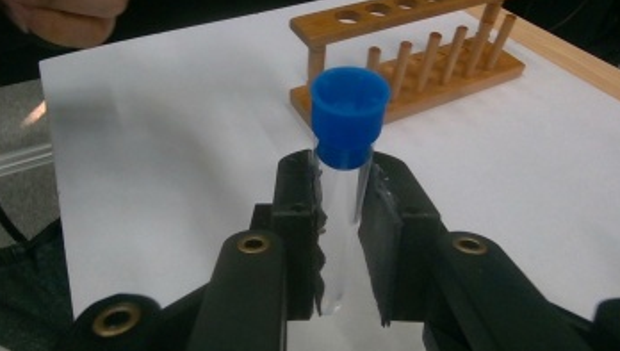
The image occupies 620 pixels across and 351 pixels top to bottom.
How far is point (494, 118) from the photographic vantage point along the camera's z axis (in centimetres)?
36.4

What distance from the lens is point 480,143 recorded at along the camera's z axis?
1.115ft

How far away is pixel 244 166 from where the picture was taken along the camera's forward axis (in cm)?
31.3

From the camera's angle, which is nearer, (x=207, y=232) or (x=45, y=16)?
(x=45, y=16)

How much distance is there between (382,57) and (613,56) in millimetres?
1455

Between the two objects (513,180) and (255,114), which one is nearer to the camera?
(513,180)

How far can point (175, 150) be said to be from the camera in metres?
0.32

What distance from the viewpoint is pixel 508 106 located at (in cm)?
37.6

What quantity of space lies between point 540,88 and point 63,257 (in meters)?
0.47

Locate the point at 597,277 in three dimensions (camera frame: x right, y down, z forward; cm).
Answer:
(18.8, 6.6, 25.8)

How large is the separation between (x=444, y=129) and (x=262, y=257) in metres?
0.32

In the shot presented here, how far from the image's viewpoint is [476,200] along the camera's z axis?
0.30m

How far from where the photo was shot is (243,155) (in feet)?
1.05

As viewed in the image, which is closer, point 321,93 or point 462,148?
point 321,93

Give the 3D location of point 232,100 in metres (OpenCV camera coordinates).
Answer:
(-0.075, -0.072, 0.369)

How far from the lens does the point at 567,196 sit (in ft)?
0.99

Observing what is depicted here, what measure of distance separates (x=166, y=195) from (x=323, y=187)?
24.1cm

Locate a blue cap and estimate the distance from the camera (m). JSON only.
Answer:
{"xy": [350, 114], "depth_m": 0.062}
